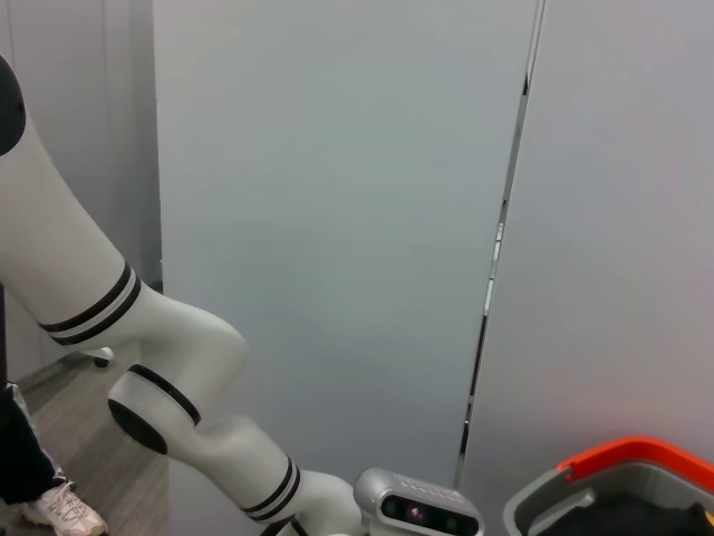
The distance between the lens and the spot at pixel <510, 328> is 78.1cm.
The spot at pixel <282, 169> appears at a camera distance of 77.2cm.
In camera coordinates, the spot at pixel <420, 351> has a depth of 81.7cm.
The spot at pixel <242, 401> and the spot at pixel <600, 498> differ in depth, and the closer of them is the spot at pixel <600, 498>.
Going straight from the spot at pixel <510, 328> to the spot at pixel <307, 227> covers 26.4cm.
From the lens, the spot at pixel <307, 227> is about 79.1cm away.
The distance separating the spot at pixel <420, 351> and the spot at pixel <242, 401> is roughly 25.7cm.
Looking through the camera, the spot at pixel <253, 203> is about 79.5cm away.
